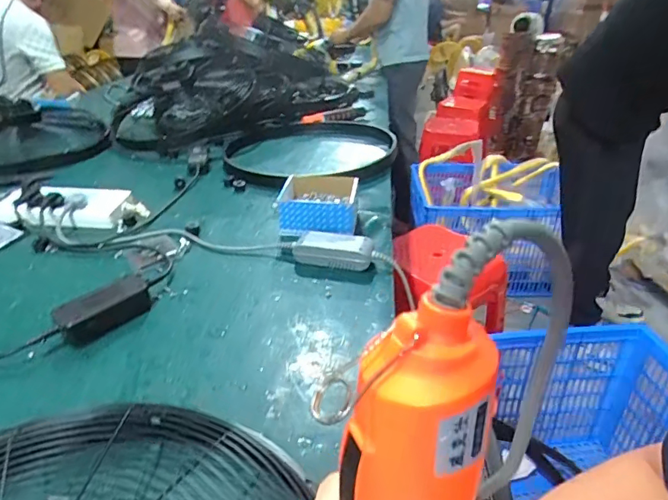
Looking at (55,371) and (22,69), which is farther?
(22,69)

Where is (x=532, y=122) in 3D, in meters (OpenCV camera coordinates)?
(1.092, -0.700, 2.550)

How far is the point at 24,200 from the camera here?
0.84 metres

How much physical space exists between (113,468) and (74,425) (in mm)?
51

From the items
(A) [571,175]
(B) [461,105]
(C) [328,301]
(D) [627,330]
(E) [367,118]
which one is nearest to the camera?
(C) [328,301]

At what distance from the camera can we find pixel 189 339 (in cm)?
60.1

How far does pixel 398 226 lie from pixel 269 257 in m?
1.48

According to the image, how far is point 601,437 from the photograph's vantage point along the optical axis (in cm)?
115.3

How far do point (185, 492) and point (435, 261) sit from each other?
901 millimetres

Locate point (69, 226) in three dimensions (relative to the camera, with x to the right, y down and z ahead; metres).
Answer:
(-0.477, -0.042, 0.836)

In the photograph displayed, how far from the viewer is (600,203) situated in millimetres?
1253

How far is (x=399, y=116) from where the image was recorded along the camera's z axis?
6.803 ft

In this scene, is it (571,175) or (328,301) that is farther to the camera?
(571,175)

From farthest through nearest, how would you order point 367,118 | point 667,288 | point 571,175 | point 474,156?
point 474,156 > point 667,288 > point 367,118 > point 571,175

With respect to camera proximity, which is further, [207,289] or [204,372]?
[207,289]

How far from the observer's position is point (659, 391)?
3.336ft

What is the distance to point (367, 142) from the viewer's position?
1.25 metres

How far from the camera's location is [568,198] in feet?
4.07

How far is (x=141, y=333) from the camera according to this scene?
60.9cm

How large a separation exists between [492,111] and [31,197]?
2.49 m

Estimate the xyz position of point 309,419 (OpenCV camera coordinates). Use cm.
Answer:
(-2.5, 17.7, 48.6)

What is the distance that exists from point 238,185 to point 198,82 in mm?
522

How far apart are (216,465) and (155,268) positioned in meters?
0.38
